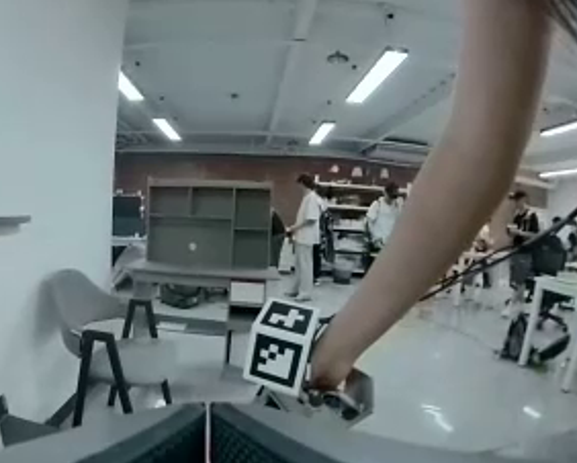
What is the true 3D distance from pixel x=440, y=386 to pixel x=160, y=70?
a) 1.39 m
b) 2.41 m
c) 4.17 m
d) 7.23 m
c)

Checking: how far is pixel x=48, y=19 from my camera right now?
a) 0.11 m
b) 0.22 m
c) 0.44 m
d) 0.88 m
d)

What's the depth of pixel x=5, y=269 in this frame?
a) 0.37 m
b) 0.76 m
b)

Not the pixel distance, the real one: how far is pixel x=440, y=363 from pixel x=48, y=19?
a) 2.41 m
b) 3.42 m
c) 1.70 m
b)

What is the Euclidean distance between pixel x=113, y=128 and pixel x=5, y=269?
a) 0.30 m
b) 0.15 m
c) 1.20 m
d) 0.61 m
c)

